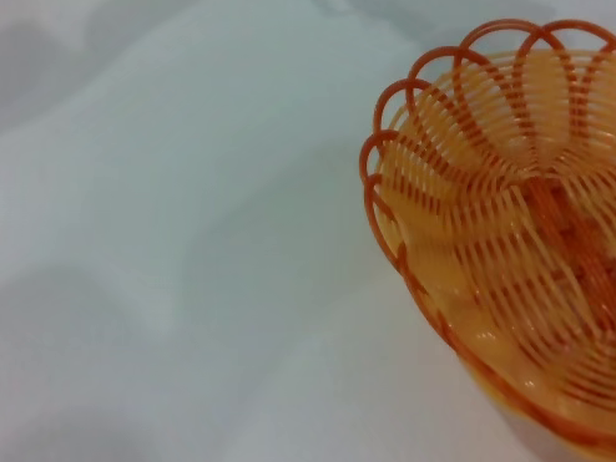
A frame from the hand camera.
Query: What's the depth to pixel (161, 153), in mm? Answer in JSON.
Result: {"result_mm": 399}
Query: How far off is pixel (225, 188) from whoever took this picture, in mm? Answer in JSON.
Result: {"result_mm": 371}
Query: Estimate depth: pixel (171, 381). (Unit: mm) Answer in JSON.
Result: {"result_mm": 300}
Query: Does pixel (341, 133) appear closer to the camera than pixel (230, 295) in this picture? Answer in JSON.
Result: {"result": false}
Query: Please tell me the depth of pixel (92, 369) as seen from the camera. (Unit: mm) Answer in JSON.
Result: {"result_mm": 312}
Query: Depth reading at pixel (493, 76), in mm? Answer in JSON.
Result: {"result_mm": 308}
